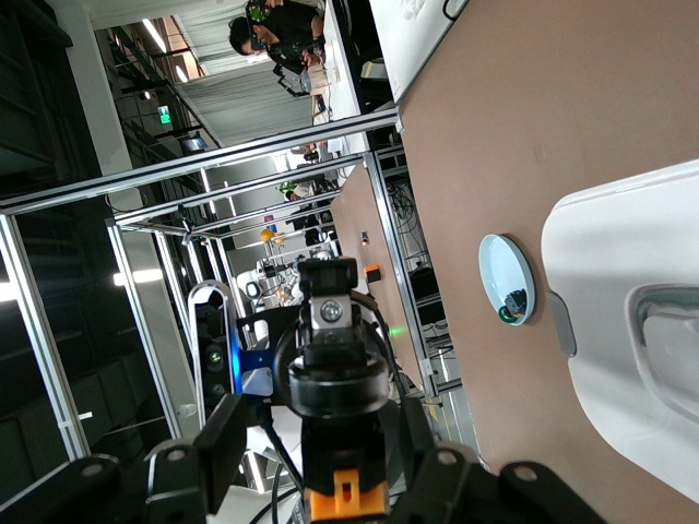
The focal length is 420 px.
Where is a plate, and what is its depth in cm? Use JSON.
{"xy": [506, 273], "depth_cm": 81.4}
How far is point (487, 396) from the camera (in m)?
1.17
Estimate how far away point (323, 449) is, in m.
0.17
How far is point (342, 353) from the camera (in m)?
0.18
